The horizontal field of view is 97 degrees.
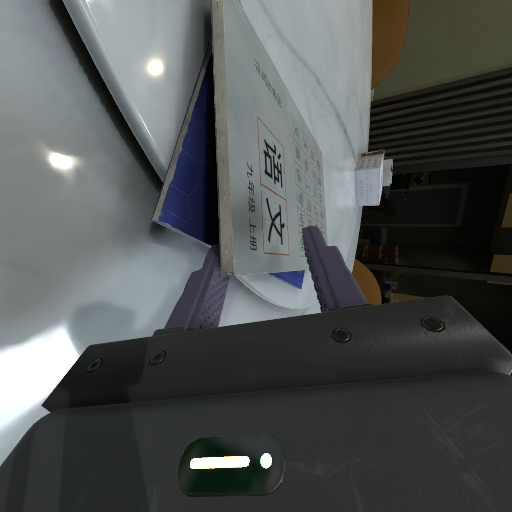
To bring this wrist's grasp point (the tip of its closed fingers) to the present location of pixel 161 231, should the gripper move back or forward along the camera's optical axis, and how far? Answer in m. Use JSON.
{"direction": "forward", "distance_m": 0.019}

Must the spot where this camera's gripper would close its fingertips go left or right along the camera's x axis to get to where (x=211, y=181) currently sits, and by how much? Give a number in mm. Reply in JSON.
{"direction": "left", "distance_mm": 38}

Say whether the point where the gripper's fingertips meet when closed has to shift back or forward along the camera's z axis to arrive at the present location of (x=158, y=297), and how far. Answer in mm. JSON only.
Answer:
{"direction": "forward", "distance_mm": 21}

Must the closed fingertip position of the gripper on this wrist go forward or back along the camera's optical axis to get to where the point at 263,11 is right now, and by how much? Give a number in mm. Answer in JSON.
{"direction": "forward", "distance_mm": 60}

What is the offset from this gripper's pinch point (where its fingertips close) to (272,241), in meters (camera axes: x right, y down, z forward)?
(0.007, -0.006, 0.022)

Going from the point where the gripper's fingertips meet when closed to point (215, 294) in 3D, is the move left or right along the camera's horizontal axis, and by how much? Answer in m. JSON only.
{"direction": "left", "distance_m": 0.027}

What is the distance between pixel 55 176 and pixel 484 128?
2.097 metres

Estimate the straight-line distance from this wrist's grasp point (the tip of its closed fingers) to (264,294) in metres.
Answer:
0.118

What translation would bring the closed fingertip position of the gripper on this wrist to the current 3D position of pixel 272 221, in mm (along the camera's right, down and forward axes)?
(7, -22, 25)

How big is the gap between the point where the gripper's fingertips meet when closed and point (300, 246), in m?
0.091

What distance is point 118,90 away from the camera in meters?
0.115

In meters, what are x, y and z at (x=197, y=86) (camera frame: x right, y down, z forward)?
(-0.039, -0.113, 0.151)

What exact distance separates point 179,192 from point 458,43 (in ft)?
6.918

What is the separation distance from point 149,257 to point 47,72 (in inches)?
4.27

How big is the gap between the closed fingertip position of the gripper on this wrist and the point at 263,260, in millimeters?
11

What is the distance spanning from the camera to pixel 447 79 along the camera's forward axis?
141.0 cm

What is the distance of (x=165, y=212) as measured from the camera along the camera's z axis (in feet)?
0.438

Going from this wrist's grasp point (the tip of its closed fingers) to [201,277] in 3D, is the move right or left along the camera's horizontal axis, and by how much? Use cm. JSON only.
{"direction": "left", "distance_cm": 3.5}

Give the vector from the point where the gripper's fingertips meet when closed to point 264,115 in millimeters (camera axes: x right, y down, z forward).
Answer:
(1, -105, 25)

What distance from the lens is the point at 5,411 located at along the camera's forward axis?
0.108m
